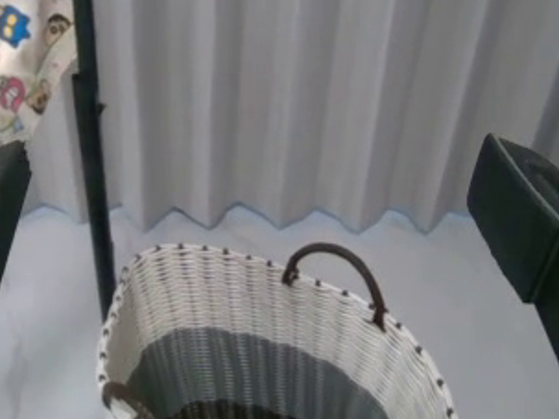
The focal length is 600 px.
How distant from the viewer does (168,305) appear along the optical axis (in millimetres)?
923

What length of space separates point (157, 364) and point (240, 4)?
80.5 centimetres

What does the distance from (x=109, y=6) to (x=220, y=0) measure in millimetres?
251

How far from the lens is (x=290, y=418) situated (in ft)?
3.198

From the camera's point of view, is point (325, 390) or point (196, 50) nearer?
point (325, 390)

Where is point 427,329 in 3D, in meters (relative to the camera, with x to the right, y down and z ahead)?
(0.334, 0.272, 1.438)

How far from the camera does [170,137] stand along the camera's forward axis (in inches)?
59.48

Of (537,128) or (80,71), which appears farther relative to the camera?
(537,128)

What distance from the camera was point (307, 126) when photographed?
1.508 m

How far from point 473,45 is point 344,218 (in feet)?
1.875

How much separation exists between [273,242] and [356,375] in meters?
0.812

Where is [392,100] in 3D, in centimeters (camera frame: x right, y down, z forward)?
(26.8, -26.7, 146.8)

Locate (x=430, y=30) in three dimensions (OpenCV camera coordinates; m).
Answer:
(0.347, -0.418, 1.402)

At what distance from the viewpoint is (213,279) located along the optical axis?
89.6cm

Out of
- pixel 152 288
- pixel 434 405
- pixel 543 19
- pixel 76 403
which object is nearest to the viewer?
pixel 434 405

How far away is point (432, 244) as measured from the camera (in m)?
1.669

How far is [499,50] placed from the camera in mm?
1438

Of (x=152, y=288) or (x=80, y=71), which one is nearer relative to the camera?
(x=80, y=71)

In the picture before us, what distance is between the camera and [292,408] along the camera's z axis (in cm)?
96.7

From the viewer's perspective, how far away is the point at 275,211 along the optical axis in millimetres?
1663

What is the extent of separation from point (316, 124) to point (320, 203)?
0.282 m

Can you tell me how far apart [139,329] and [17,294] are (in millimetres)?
612

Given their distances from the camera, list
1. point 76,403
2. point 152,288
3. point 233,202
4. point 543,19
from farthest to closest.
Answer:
point 233,202 > point 543,19 > point 76,403 > point 152,288
